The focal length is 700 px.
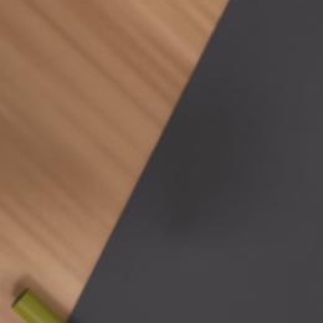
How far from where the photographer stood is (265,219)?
6.62 inches

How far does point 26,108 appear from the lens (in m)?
0.158

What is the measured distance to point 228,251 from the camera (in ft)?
0.551

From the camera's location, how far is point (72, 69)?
0.159 meters

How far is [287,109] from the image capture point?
0.166 meters

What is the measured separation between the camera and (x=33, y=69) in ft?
0.517

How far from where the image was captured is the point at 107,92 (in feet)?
0.527

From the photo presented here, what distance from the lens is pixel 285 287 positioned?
0.171m
